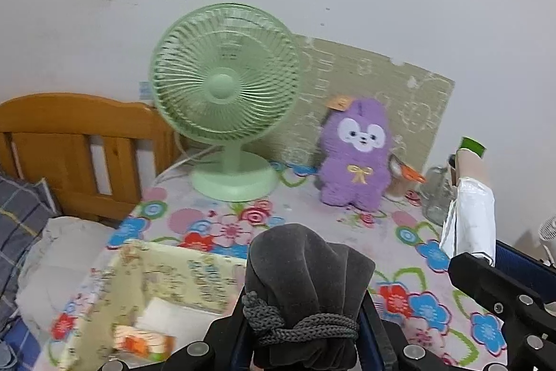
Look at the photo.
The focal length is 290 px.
If this were one lens of a stereo pair, which would show the larger disparity between left and right images: the purple plush toy or the green desk fan?
[1] the green desk fan
[2] the purple plush toy
-> 1
Dragging both straight at the camera, does the green desk fan reach it before the purple plush toy?
[1] yes
[2] no
-> 1
To swap the purple plush toy and the green desk fan, which way should someone at the camera slide the purple plush toy, right or left?
[1] right
[2] left
-> 2
In a mirror-image copy of this picture, where would the green desk fan be relative to the purple plush toy: left or right?
[1] right
[2] left
-> 1
